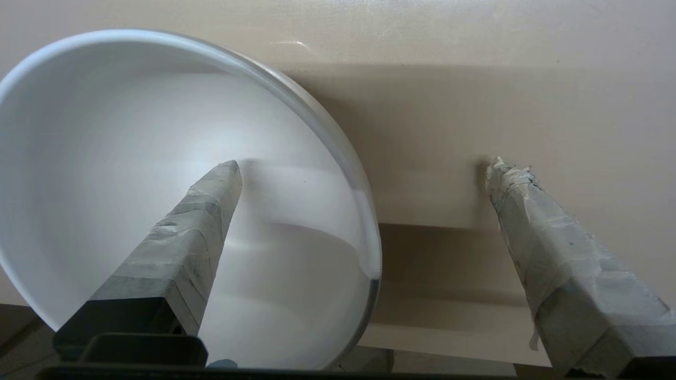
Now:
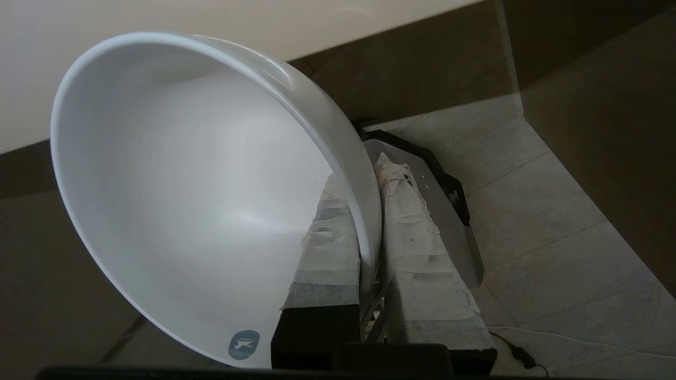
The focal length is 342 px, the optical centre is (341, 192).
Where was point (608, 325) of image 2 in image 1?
out of view
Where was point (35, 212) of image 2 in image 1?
out of view
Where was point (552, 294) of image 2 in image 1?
out of view
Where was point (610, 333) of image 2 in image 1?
out of view
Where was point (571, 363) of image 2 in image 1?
out of view
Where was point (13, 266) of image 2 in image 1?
out of view
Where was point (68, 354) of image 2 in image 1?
out of view
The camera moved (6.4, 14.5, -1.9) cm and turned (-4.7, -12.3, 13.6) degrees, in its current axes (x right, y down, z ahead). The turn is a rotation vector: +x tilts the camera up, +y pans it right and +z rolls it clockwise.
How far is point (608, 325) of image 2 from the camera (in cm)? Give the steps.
In image 1: out of view, so can't triangulate
Estimated depth ≈ 142.6 cm
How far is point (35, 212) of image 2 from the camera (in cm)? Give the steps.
In image 1: out of view, so can't triangulate
Estimated depth ≈ 92.9 cm
